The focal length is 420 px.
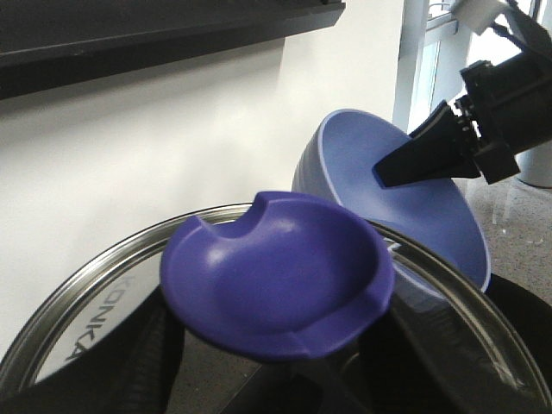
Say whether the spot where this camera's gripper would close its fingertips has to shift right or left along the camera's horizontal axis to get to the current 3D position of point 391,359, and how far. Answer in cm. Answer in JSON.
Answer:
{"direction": "right", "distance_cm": 2.8}

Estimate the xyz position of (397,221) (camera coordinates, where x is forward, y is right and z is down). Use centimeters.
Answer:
(31.9, 9.0, 2.4)

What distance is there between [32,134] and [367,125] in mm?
227

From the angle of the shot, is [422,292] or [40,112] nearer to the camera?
[422,292]

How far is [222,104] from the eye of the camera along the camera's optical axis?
0.435 m

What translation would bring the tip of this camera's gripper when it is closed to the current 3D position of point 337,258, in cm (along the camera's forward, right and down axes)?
(1.0, 1.9, -1.3)

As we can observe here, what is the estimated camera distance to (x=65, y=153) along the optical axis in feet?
1.008

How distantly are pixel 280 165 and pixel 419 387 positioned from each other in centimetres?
46.8

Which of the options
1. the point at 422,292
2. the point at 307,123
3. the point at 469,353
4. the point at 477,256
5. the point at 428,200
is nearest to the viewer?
the point at 469,353

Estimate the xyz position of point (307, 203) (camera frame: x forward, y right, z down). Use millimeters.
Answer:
(139, 10, 4)

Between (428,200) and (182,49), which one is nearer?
(182,49)

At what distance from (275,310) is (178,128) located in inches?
11.99

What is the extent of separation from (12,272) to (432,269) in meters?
0.273

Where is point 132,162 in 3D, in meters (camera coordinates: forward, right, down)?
(0.358, -0.121, -0.023)

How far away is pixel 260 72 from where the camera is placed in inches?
18.56

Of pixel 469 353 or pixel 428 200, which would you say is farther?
pixel 428 200

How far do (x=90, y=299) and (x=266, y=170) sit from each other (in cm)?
38.0

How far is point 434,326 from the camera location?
88 mm

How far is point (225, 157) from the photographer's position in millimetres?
459

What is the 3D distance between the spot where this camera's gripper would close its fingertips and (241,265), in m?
0.017

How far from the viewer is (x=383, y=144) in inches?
12.54

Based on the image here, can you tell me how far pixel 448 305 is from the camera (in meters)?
0.092

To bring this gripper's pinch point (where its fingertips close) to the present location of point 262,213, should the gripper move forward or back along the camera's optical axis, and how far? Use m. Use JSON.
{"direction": "forward", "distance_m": 0.021}

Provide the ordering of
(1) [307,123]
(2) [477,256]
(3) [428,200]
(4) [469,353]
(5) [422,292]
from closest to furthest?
(4) [469,353] < (5) [422,292] < (2) [477,256] < (3) [428,200] < (1) [307,123]

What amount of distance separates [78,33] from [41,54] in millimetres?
27

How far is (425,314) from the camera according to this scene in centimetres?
9.2

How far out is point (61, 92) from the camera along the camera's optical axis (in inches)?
11.57
